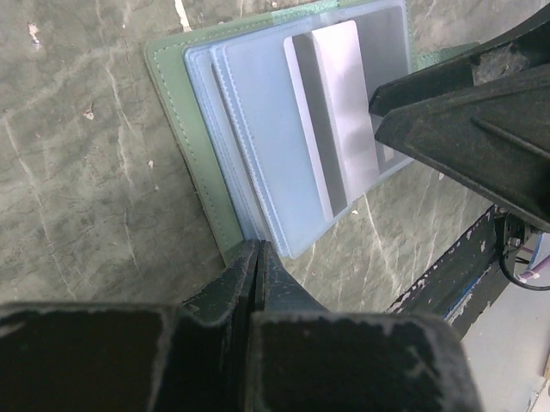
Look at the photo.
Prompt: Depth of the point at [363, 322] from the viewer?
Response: 3.3 cm.

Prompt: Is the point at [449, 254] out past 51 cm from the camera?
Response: No.

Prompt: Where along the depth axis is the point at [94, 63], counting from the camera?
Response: 10.8 cm.

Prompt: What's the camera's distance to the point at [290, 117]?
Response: 14.5 cm.

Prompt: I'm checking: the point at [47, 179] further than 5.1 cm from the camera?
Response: Yes.

